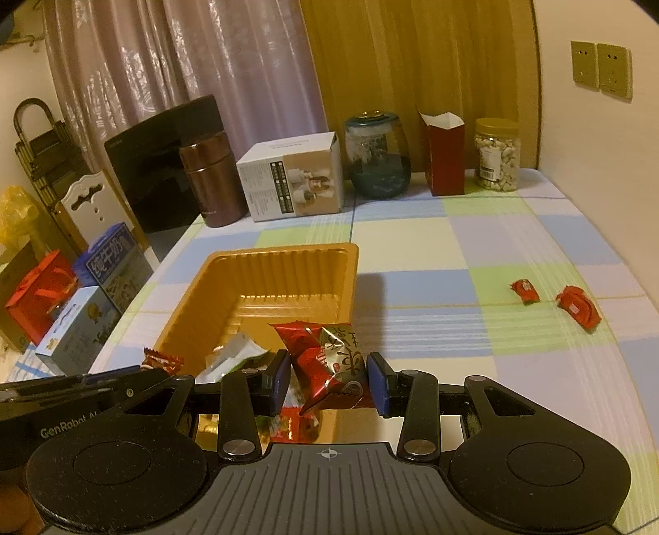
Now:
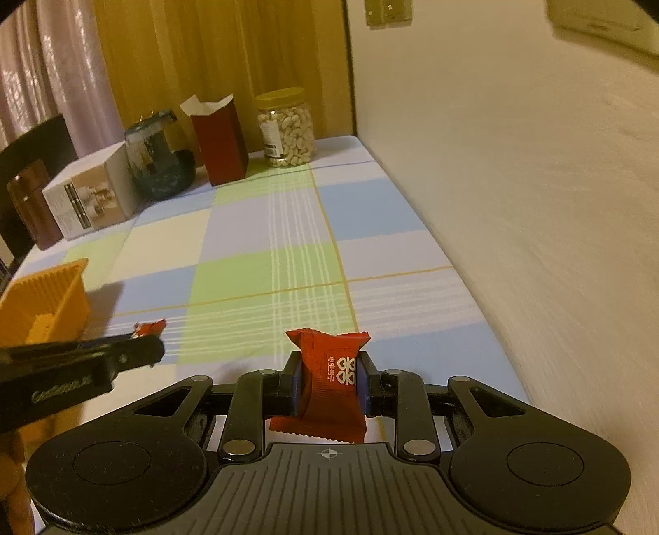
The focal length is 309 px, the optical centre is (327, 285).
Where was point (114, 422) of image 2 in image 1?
on the gripper
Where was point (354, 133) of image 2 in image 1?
[536, 167]
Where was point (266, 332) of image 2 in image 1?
[558, 331]
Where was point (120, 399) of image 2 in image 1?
hidden
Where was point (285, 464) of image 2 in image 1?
on the gripper
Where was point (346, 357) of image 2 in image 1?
moved
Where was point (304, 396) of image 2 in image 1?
moved
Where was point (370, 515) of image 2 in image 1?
on the gripper
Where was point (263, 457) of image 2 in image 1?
on the gripper
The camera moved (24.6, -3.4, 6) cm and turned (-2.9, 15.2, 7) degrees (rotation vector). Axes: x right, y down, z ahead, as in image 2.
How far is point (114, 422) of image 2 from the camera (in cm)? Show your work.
In image 1: it moves with the camera, so can't triangulate
Depth by eye ≈ 5.6 cm
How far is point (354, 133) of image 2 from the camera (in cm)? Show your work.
In image 1: (536, 167)
Lens distortion: too large to triangulate
Depth by eye ≈ 63.5 cm
